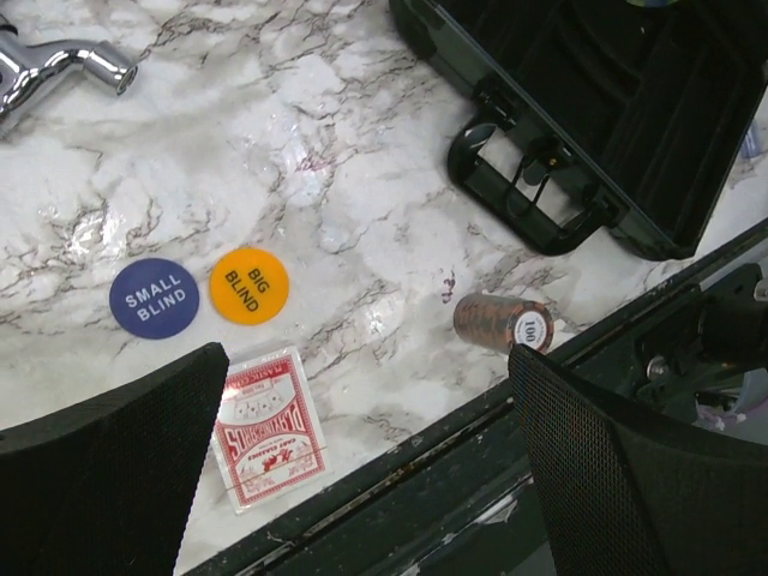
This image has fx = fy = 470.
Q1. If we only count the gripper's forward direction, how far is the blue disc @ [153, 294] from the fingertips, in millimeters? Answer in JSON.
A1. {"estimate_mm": 95}

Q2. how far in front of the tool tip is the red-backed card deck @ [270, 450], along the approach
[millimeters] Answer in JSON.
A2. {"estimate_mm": 31}

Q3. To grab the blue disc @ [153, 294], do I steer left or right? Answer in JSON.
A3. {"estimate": "left"}

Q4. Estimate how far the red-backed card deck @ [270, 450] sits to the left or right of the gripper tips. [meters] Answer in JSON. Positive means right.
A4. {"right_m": -0.07}

